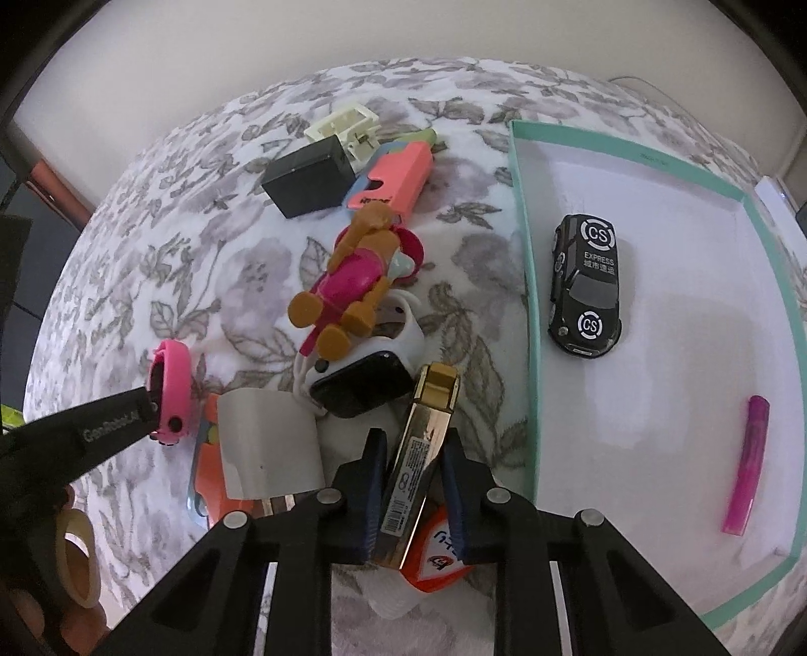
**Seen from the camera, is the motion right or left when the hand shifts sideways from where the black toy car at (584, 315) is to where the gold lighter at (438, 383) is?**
Left.

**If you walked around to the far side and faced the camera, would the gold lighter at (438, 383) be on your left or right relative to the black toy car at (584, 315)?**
Right.

